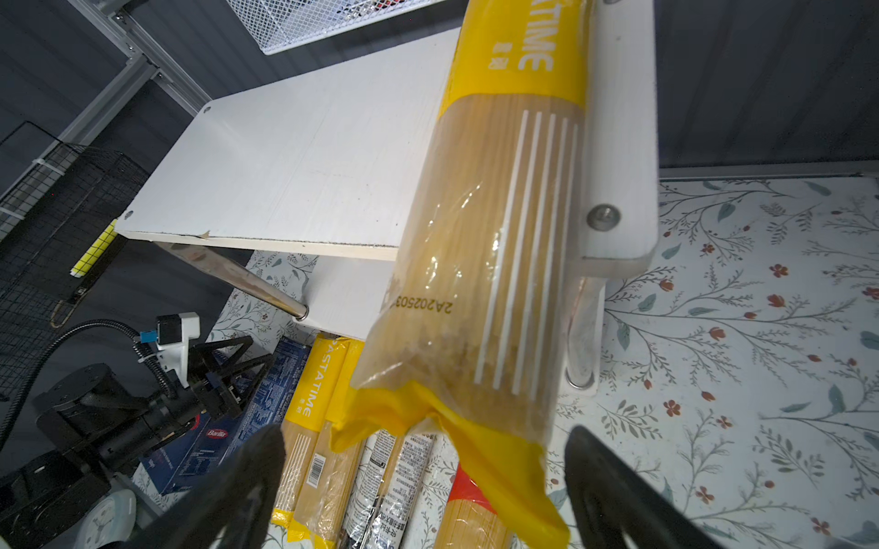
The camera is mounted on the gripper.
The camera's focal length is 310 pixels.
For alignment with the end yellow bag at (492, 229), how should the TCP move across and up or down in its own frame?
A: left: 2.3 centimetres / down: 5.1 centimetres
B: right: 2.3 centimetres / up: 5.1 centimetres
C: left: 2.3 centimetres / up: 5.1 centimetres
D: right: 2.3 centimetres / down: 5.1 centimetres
B
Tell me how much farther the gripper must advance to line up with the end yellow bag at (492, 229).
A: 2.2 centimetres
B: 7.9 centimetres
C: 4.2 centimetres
C
